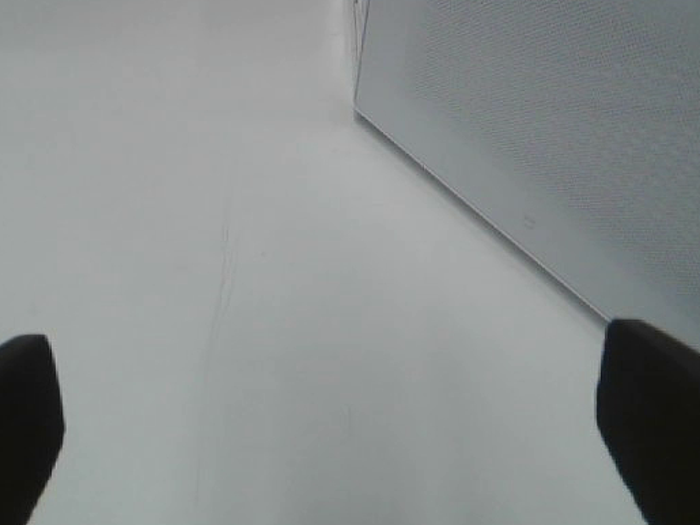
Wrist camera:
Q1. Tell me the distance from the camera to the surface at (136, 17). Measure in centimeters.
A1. around 59.3 cm

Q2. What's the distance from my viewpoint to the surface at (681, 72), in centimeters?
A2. around 30.6 cm

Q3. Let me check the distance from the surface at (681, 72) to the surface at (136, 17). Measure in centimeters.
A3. around 46.8 cm

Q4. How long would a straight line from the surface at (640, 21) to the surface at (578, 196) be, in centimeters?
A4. around 10.9 cm

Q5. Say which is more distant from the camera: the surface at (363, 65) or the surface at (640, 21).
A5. the surface at (363, 65)

